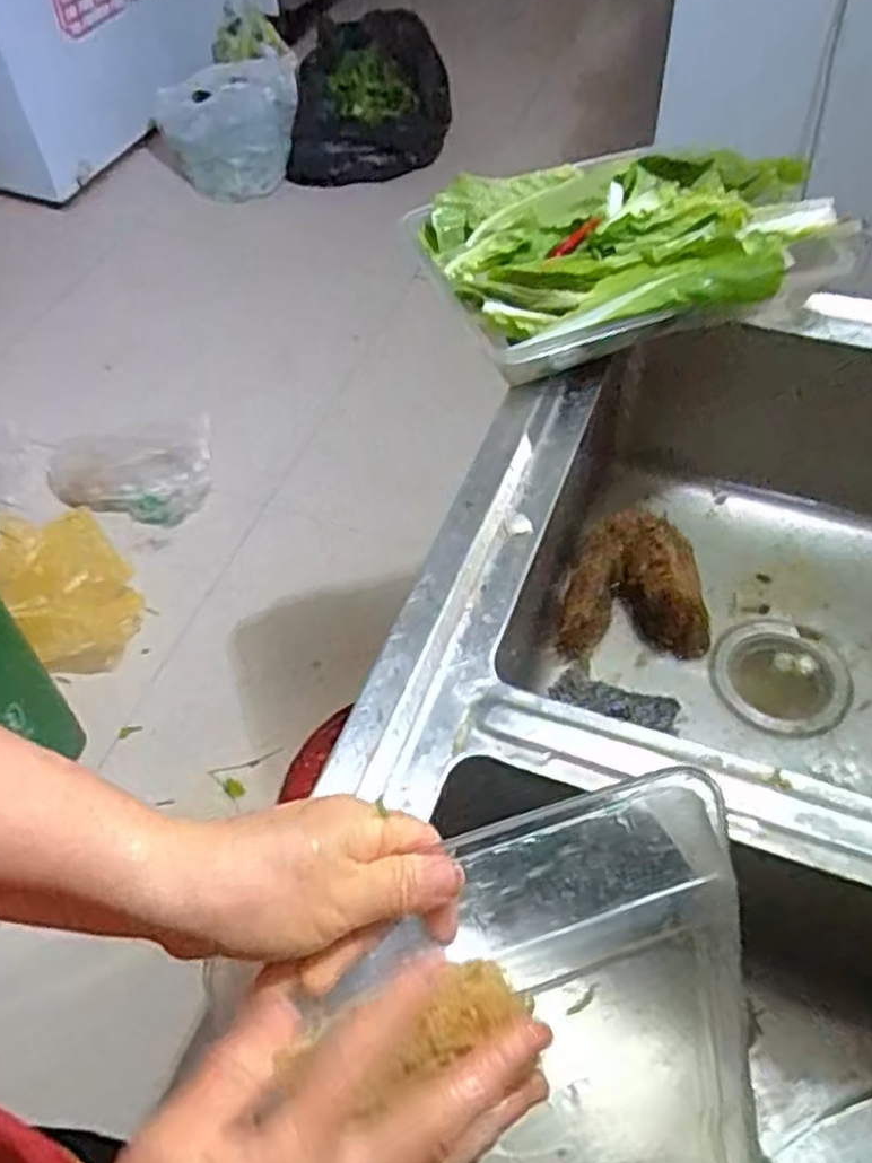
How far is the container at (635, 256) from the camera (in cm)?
70.0
